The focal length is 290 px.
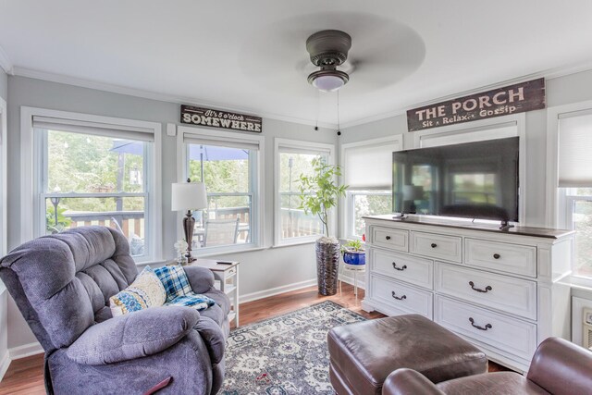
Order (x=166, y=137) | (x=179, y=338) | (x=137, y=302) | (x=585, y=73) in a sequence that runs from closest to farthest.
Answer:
(x=179, y=338), (x=137, y=302), (x=585, y=73), (x=166, y=137)

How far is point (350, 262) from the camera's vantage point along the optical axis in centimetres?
355

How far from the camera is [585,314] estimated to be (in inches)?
84.2

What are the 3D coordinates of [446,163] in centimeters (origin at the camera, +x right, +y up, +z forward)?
(139, 32, 270)

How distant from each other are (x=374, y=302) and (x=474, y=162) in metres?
1.72

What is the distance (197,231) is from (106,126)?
1.37 meters

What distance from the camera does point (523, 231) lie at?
2152mm

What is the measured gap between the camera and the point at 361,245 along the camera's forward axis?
12.6 feet

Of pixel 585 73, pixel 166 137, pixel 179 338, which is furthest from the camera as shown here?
pixel 166 137

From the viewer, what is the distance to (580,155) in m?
2.22

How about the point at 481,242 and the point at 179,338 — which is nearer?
the point at 179,338

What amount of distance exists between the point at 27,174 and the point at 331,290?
10.7ft

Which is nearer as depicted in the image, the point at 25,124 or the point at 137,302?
the point at 137,302

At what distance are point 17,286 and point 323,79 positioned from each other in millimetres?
2087

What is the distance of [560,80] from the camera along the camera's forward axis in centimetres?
233

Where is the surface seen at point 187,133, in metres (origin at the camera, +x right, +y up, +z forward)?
(-1.17, 0.69, 3.14)

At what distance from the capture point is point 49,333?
4.70ft

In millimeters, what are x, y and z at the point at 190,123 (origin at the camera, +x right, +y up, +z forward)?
(-1146, 801, 3154)

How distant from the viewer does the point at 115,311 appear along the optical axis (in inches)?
67.6

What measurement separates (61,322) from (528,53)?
330cm

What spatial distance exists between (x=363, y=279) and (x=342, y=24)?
3.18 m

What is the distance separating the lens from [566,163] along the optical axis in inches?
90.0

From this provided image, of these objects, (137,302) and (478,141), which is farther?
(478,141)
